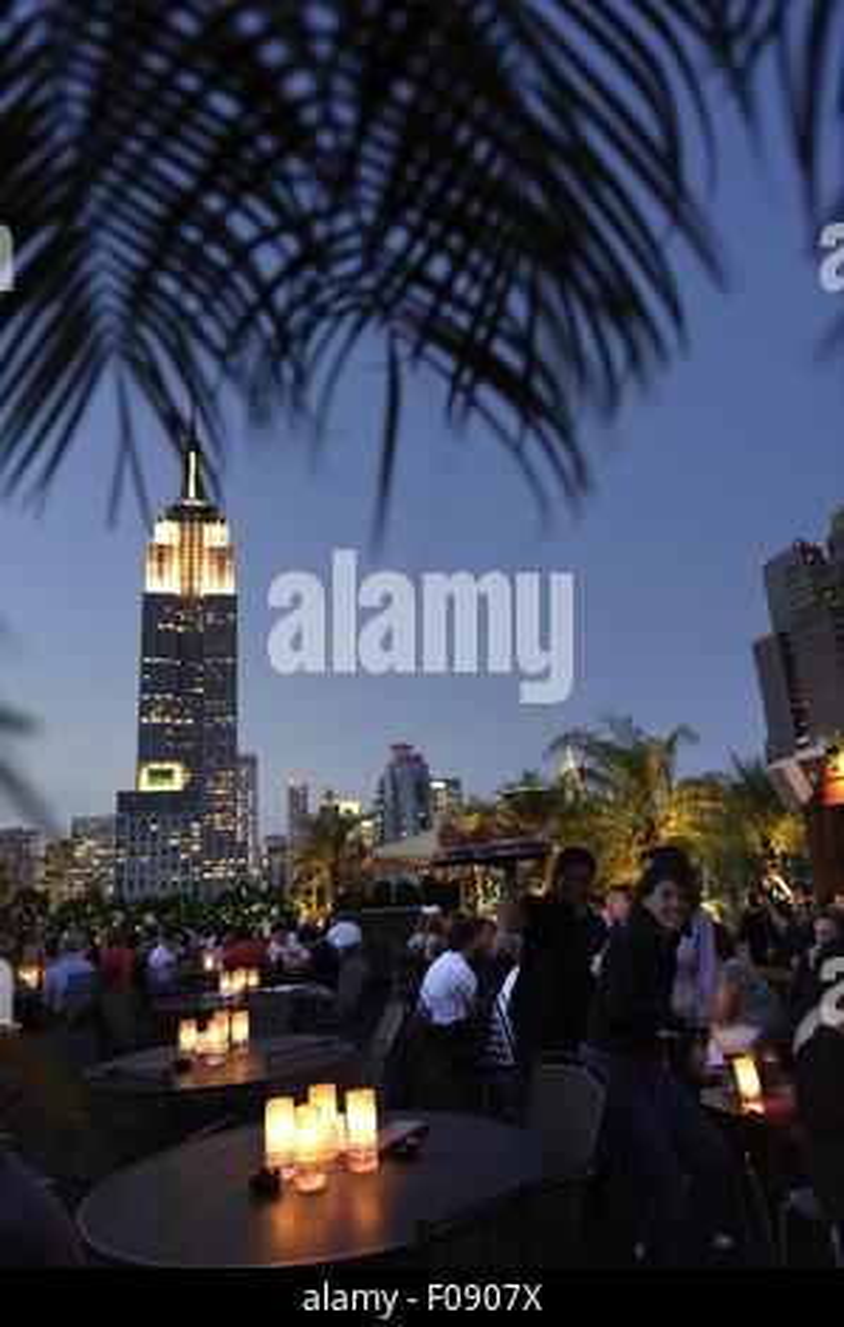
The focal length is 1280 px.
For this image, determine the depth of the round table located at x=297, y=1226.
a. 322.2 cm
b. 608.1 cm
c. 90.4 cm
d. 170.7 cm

a. 322.2 cm

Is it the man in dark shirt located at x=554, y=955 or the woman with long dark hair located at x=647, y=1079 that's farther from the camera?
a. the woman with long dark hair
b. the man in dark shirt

b. the man in dark shirt

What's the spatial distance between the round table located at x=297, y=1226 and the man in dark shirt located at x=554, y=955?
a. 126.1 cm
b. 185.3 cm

b. 185.3 cm

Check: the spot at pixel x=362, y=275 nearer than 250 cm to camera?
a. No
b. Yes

b. Yes

